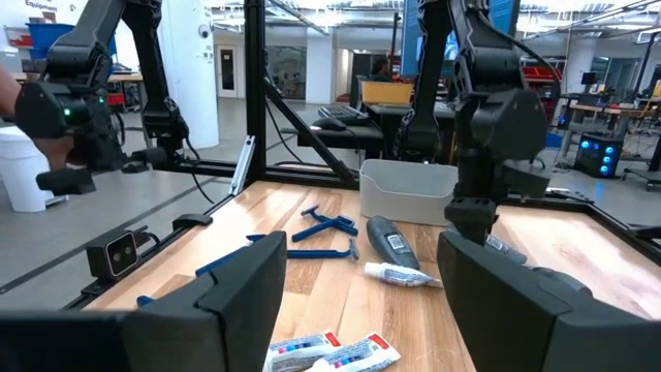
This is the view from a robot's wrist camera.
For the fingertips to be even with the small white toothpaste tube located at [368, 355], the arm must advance 13cm.
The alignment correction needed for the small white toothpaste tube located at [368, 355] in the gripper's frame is 2cm right and 19cm down.
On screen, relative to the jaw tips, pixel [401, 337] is lower.
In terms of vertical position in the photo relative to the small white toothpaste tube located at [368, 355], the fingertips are further up.
